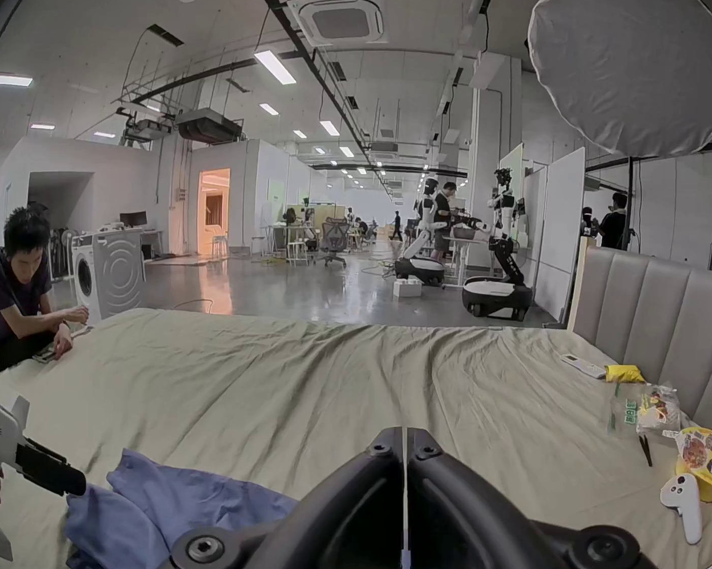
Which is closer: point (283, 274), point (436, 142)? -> point (283, 274)
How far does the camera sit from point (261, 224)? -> 6.99 m
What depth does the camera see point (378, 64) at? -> 5.47 m
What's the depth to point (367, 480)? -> 0.07 m
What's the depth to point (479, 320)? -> 2.57 m
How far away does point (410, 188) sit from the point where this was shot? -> 6.76 m
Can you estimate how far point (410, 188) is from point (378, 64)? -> 3.18 m
